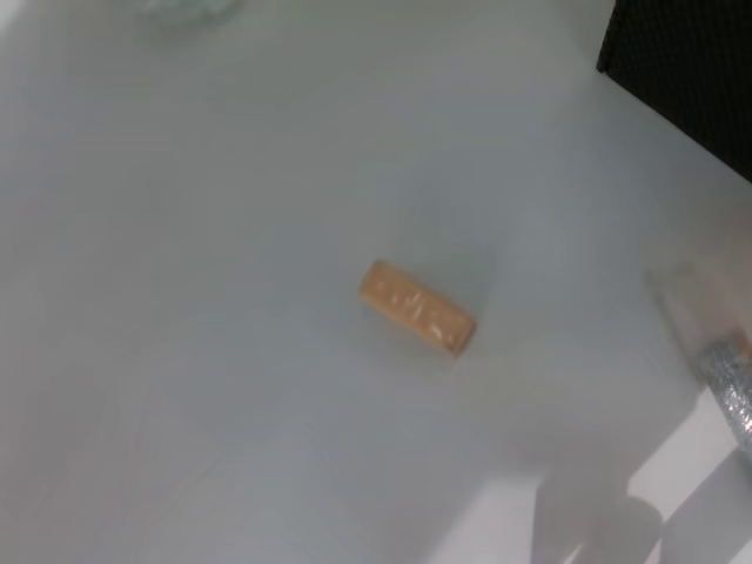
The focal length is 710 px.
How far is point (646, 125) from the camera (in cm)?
20.9
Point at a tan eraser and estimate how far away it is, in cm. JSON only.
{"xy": [417, 308], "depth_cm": 19.4}
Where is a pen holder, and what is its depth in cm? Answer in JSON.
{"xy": [693, 60], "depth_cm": 17.5}
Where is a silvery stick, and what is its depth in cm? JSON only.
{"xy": [729, 389], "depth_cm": 19.1}
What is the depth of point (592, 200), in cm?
20.8
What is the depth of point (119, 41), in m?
0.239
